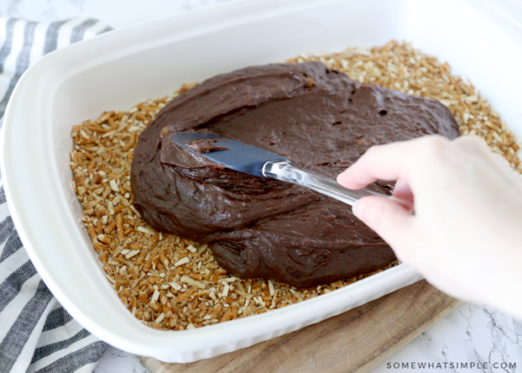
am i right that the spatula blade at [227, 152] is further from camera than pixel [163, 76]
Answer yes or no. no
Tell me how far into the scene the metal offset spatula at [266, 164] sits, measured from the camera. Estimated at 43cm.
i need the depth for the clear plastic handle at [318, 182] It's roughly 39cm from the lens.
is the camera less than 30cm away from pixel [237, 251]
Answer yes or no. no
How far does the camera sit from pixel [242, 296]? That's 44cm.
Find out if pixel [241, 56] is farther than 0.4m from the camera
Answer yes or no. yes
